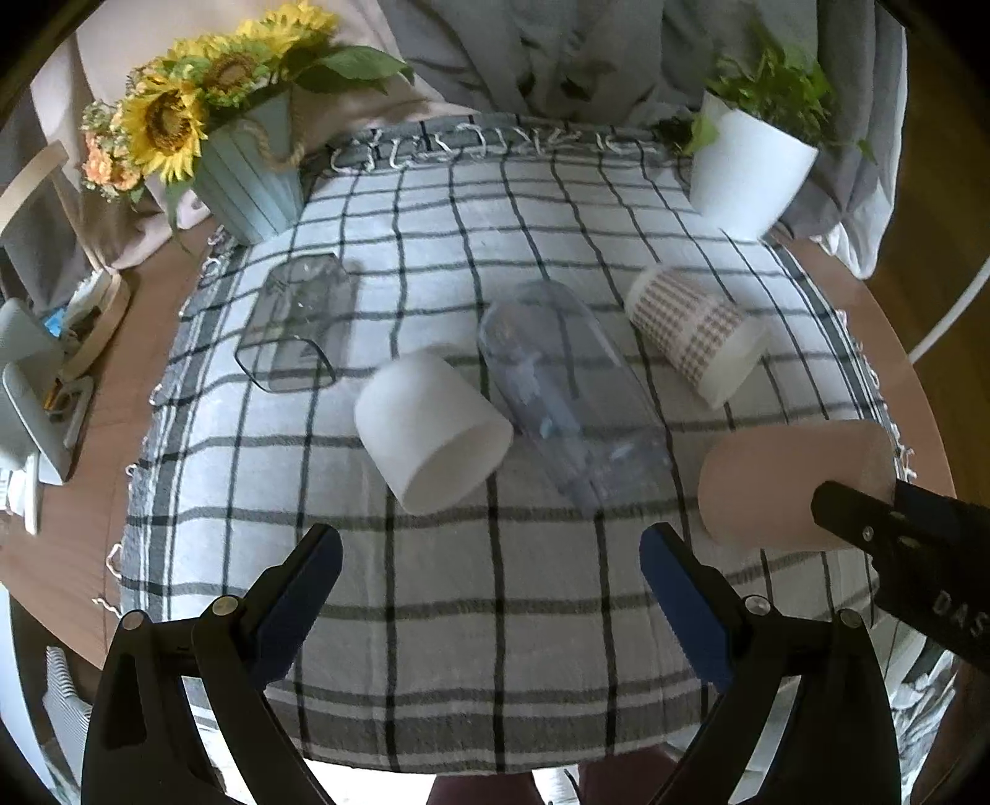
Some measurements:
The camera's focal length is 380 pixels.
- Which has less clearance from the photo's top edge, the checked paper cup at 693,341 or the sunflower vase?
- the sunflower vase
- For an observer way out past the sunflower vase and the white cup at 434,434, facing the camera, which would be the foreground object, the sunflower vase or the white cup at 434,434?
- the sunflower vase
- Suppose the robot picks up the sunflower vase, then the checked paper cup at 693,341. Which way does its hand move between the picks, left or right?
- right
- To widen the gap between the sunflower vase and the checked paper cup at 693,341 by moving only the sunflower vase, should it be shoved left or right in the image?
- left
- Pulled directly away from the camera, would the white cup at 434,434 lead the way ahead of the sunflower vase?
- no
